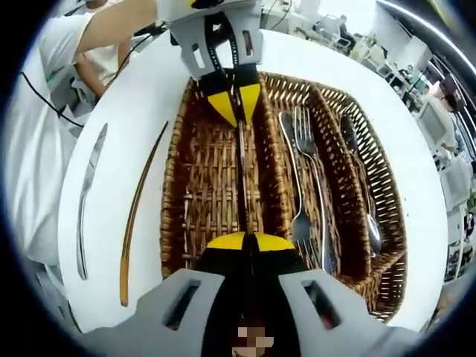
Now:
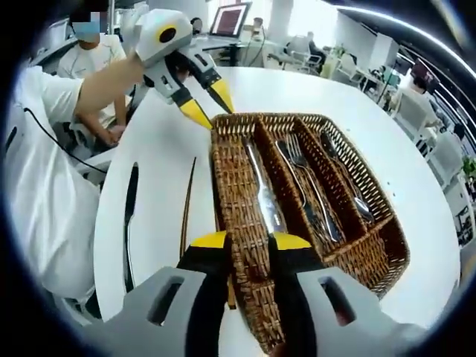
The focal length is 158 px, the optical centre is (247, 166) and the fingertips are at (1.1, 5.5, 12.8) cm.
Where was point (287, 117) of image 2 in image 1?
[301, 85]
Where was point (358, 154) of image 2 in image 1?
[385, 156]
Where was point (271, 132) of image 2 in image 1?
[275, 99]
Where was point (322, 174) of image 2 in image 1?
[334, 173]
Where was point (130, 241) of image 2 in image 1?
[84, 221]
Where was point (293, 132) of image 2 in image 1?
[306, 105]
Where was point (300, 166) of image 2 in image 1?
[306, 155]
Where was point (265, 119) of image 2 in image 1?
[270, 81]
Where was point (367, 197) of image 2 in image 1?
[381, 216]
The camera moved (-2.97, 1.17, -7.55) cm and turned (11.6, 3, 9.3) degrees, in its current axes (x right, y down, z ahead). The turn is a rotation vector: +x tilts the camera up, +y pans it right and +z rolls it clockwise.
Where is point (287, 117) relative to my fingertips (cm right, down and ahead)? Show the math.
In image 1: (301, 85)
Lens distortion: too large to triangulate
Depth by eye ≈ 28.6 cm
Right of the camera ≈ 7.7 cm
Down from the camera ≈ -9.3 cm
Offset = (right, down, depth) - fingertips = (7.7, -9.3, 28.6) - (1.1, 5.5, 12.8) = (6.6, -14.8, 15.8) cm
Between the fingers? no
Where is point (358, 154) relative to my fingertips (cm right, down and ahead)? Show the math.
In image 1: (385, 156)
Lens distortion: too large to triangulate
Depth by eye ≈ 23.7 cm
Right of the camera ≈ 20.5 cm
Down from the camera ≈ -2.2 cm
Offset = (right, down, depth) - fingertips = (20.5, -2.2, 23.7) - (1.1, 5.5, 12.8) = (19.4, -7.7, 10.9) cm
Between the fingers? no
